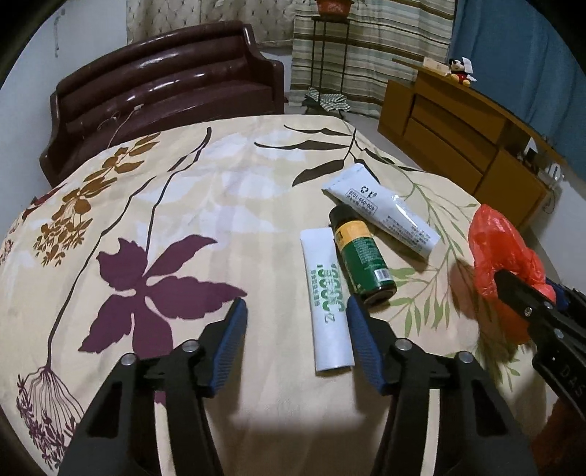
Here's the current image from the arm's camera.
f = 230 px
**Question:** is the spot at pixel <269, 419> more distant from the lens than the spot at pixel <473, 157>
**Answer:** No.

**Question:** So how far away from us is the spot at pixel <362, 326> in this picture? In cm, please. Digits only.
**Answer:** 9.2

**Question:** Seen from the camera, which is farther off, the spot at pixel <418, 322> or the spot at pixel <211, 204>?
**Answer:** spot at pixel <211, 204>

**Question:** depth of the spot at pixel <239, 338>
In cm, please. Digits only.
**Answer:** 10.2

